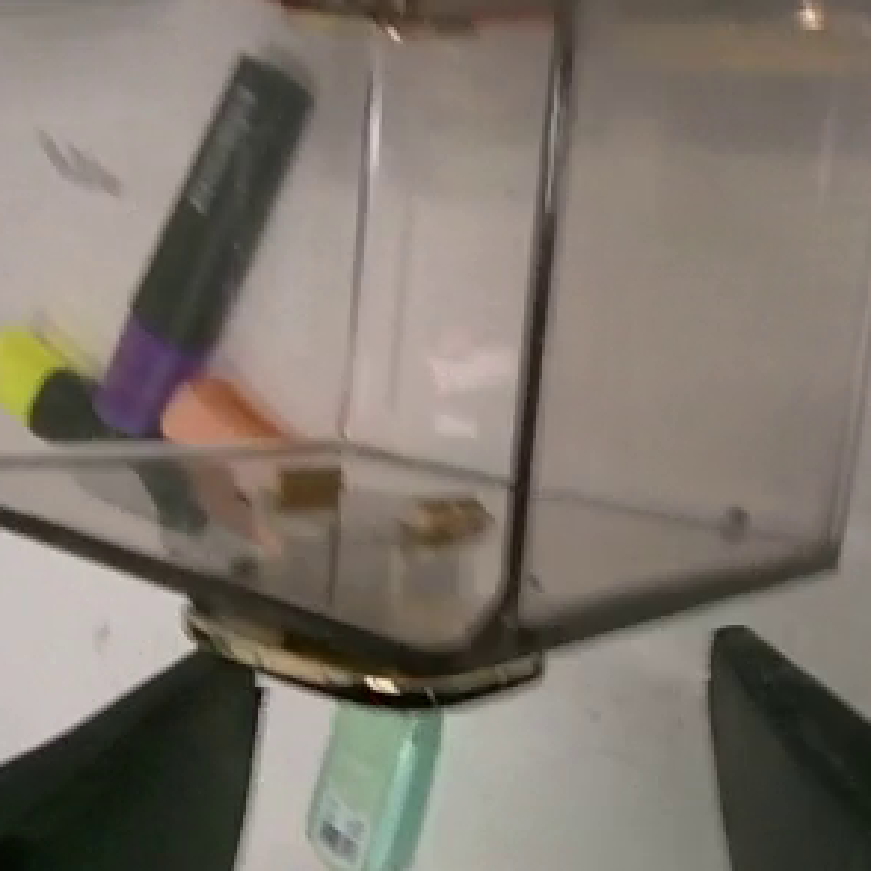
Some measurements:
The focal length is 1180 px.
For a two-finger grasp, how wide is the purple marker near [185, 291]? 0.024 m
what is distance of the purple marker near [185, 291] to the camera 0.297 m
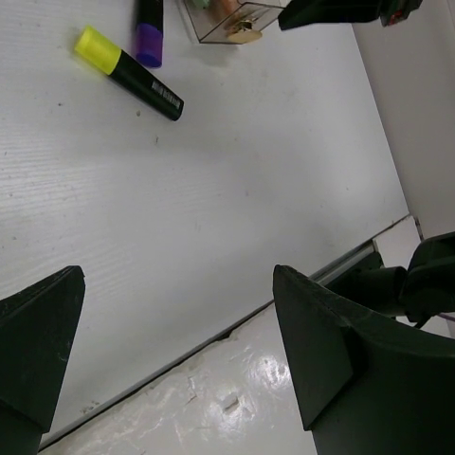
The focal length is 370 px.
For a two-finger grasp, how wide is the yellow highlighter near [94, 46]? 0.023 m
what is distance of the yellow highlighter near [94, 46] to the camera 0.285 m
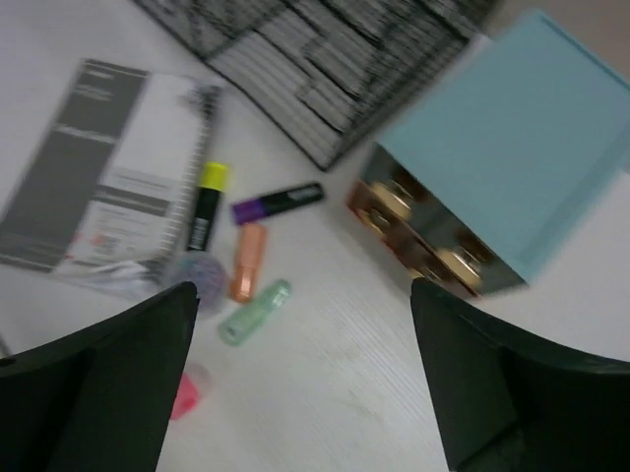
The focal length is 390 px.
For a two-finger grasp, how wide is the orange marker near [248, 261]? 0.026 m
what is distance of the orange marker near [248, 261] to the camera 0.407 m
